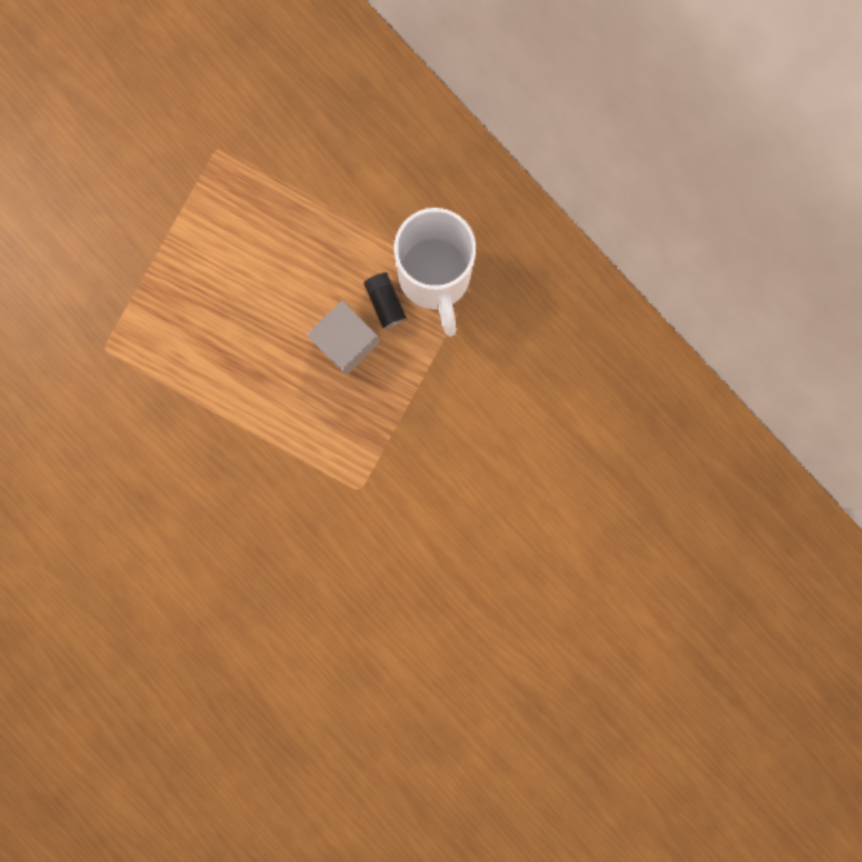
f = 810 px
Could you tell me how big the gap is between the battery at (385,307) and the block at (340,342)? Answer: about 10 mm
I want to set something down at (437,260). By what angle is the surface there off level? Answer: about 0°
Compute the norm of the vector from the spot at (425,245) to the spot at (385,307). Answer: about 80 mm
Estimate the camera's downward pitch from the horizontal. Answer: about 88°
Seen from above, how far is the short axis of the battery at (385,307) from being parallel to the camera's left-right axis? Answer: about 28°
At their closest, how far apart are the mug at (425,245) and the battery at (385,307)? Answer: about 8 mm
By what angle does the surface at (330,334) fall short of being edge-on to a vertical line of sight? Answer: about 90°
